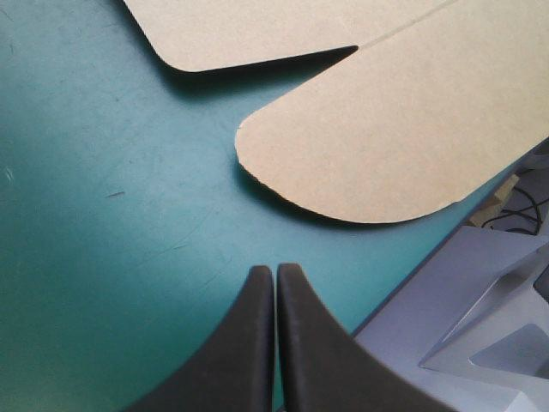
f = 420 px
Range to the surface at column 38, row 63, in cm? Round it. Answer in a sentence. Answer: Seen from the camera, the surface at column 38, row 63 lies at a depth of 23 centimetres.
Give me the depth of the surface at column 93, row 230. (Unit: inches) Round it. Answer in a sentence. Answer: Looking through the camera, the surface at column 93, row 230 is about 8 inches away.
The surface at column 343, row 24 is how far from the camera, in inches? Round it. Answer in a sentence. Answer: In camera coordinates, the surface at column 343, row 24 has a depth of 10 inches.
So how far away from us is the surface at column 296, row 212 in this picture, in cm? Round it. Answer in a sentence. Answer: From where the picture was taken, the surface at column 296, row 212 is about 22 centimetres away.
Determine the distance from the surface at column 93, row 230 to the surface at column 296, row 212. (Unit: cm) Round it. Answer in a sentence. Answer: In the real scene, the surface at column 93, row 230 and the surface at column 296, row 212 are separated by 10 centimetres, point to point.
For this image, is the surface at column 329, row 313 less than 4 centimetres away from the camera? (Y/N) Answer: N
